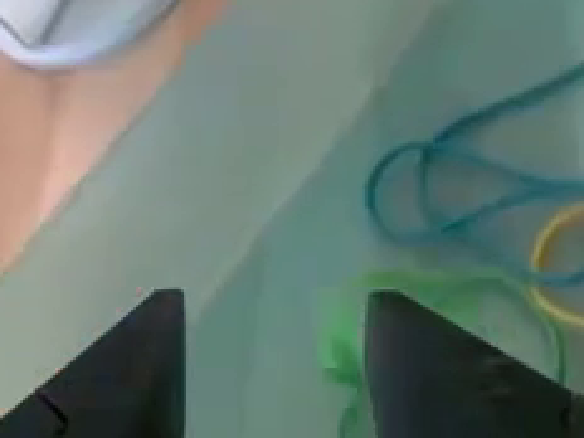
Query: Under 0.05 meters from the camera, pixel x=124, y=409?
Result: no
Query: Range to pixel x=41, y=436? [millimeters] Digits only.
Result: 65
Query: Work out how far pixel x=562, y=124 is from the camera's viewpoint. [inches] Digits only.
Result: 9.2
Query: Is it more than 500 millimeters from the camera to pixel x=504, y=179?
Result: no
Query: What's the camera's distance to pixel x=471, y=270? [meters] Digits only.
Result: 0.222
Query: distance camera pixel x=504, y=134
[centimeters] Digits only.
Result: 23.7
